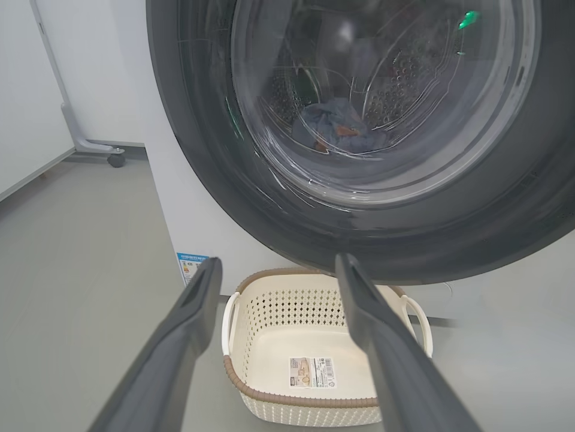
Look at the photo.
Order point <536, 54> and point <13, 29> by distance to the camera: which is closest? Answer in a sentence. That would be point <536, 54>.
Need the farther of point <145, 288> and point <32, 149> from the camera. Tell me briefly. Probably point <32, 149>.
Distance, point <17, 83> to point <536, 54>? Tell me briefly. Looks like 45.5 inches.
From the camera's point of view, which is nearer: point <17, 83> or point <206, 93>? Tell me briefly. Looks like point <206, 93>.
